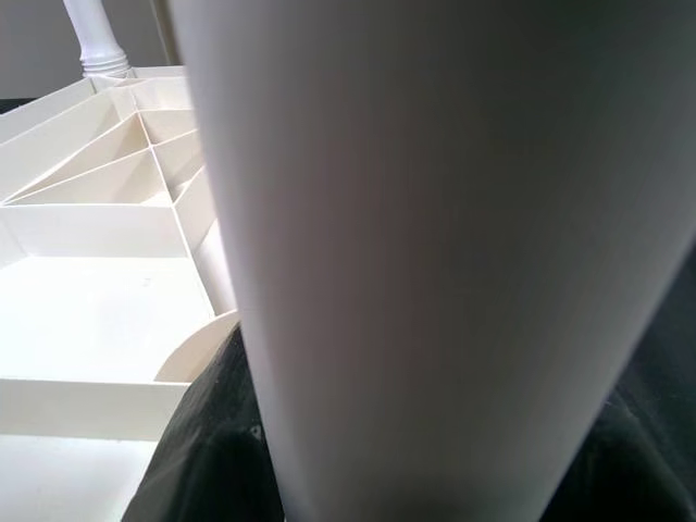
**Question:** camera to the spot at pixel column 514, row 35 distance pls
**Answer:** Close to 0.036 metres.

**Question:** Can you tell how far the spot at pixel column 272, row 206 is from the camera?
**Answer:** I'd estimate 0.049 metres.

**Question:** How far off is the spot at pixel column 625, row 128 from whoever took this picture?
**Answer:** Roughly 0.041 metres.

